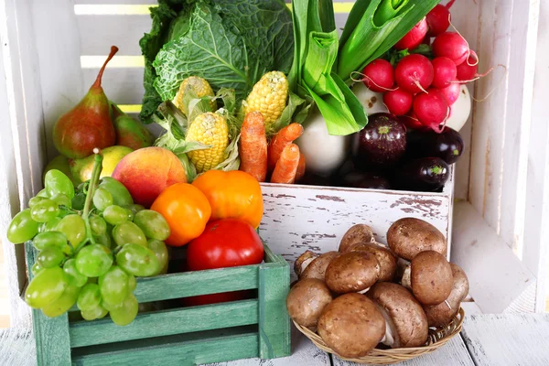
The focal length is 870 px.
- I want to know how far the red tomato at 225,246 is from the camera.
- 0.851 m
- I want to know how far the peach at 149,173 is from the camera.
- 0.922 m
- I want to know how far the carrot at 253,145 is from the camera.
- 1.031 m
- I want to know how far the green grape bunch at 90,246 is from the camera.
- 0.733 m
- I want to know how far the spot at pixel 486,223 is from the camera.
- 1.209 m
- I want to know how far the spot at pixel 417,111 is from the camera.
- 1.093 m
